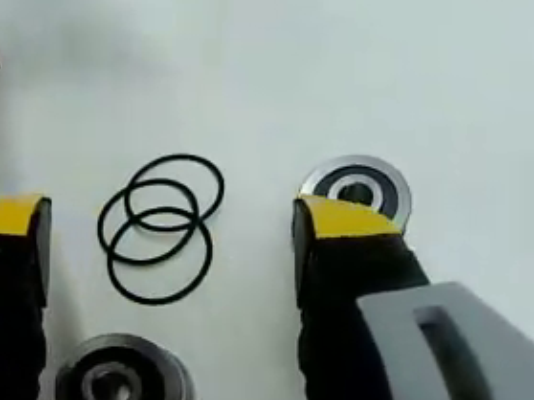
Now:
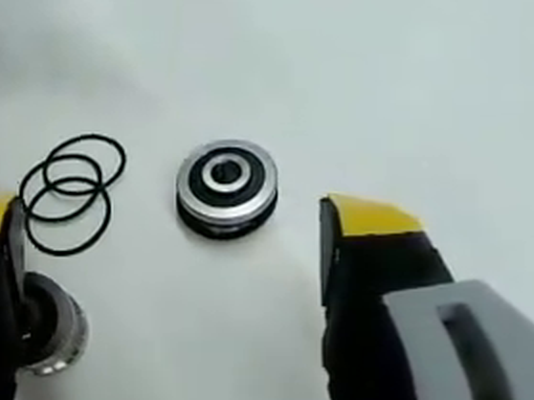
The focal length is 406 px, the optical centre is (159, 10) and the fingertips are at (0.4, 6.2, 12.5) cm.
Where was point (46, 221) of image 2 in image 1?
[133, 263]
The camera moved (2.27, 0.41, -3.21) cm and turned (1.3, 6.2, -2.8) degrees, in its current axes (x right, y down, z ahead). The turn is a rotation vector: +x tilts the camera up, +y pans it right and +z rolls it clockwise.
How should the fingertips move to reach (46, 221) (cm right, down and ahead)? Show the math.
In image 1: (133, 263)
Lens distortion: too large to triangulate
Depth ≈ 16.5 cm
Right of the camera ≈ -5.2 cm
Down from the camera ≈ 9.7 cm
Offset = (right, down, depth) − fingertips = (-5.2, 9.7, 16.5) − (0.4, 6.2, 12.5) = (-5.6, 3.5, 4.0) cm
Between the fingers? no
